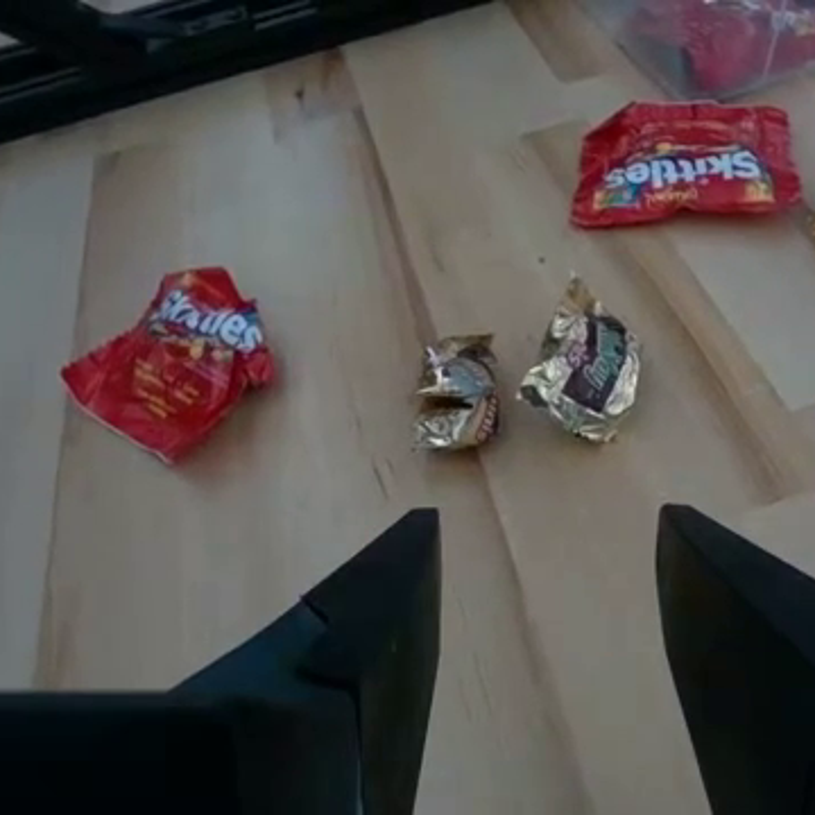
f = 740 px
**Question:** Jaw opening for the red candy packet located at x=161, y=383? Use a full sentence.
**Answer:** To grasp the red candy packet located at x=161, y=383, the gripper must open about 0.065 m.

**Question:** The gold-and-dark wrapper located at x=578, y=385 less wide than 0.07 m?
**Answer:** yes

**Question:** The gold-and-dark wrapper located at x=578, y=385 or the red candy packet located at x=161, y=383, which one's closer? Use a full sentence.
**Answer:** Out of the red candy packet located at x=161, y=383 and the gold-and-dark wrapper located at x=578, y=385, closest to the camera is the gold-and-dark wrapper.

